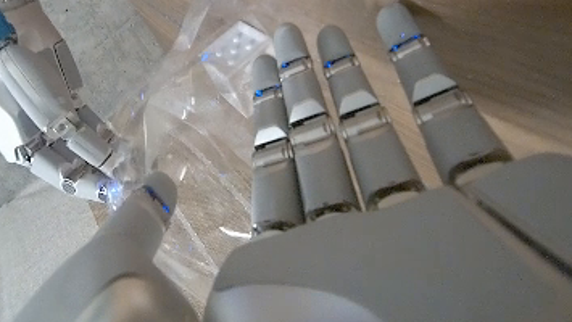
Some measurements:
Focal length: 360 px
> Tell me which of pixel <37, 200> and pixel <516, 50> sits nearer to the lens.
pixel <516, 50>
> Give me the range from the camera to pixel <559, 129>. A rough figure will do.
roughly 16cm
> Which of pixel <12, 82> or pixel <111, 23> is the shorter distance from the camera?
pixel <12, 82>
> camera to pixel <443, 33> distance pls
A rough figure will do.
roughly 16cm
> Need depth of pixel <74, 136> from the camera. A rough figure will do.
roughly 23cm
